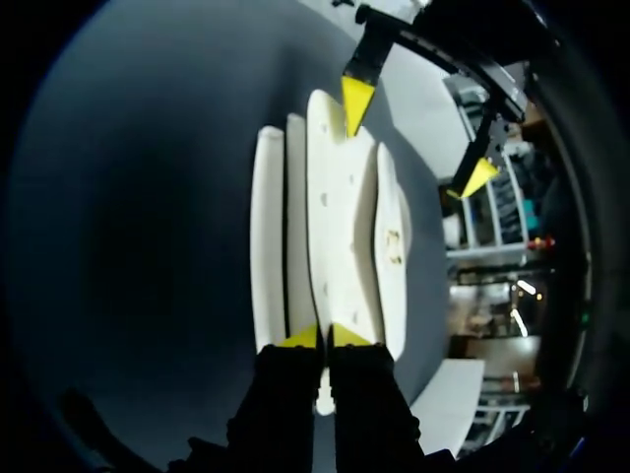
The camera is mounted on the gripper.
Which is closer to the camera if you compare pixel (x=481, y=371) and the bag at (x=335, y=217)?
The bag at (x=335, y=217) is closer to the camera.
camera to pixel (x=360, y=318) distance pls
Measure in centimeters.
Around 12.9 cm.
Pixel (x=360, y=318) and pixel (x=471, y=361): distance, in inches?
24.9 in or so.
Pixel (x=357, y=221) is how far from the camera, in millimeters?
It's roughly 139 mm from the lens.
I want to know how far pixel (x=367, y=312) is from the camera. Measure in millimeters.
134 mm.
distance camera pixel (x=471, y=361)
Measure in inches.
Depth: 18.1 in.
